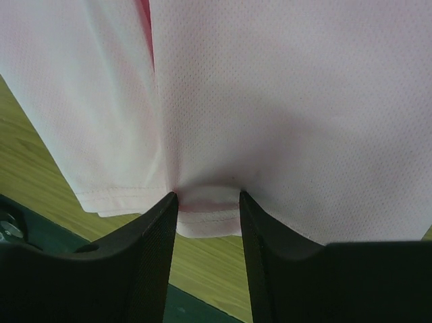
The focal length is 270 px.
Checking: how far is the hem at column 207, row 196 from my camera right now in m? Digits only. 0.16
Checking: how far is the hem at column 207, row 196 from the point at column 321, row 55 in m? Digits only. 0.10
Along the camera's viewing axis, how much farther is the point at column 98, row 228 than the pink cloth at column 270, row 87 in m? Digits only. 0.13
What distance is the point at column 296, row 99 from the camera at in m? Digits only. 0.12
Depth to the point at column 118, row 102, please. (in m) Digits only. 0.15
How much farther from the camera is the point at column 383, row 206 than the point at column 321, row 55 in m? Digits only. 0.02
Find the distance between the point at column 378, row 71 and the camera. (in m) Digits only. 0.10
